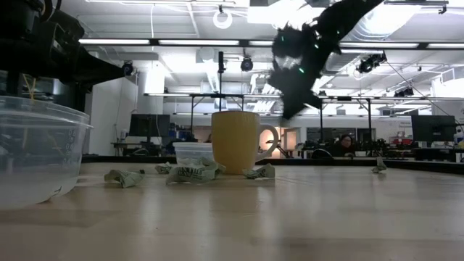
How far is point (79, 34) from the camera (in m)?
0.436
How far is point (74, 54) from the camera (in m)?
0.374
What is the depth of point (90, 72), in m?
0.394
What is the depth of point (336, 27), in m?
0.497
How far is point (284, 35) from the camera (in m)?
0.561
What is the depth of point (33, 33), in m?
0.319
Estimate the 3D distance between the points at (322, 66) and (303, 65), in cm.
4.5
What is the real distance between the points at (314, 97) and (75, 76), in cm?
50.7
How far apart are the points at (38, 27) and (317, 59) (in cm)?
49.5
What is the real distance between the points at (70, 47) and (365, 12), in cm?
57.3
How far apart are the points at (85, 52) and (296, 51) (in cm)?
43.2
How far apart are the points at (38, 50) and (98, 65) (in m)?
0.090
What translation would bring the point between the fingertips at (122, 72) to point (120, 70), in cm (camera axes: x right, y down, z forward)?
0.2, -0.1, -1.1
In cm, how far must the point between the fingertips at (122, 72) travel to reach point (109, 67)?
2.4
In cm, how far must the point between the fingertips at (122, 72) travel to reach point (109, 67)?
2.4
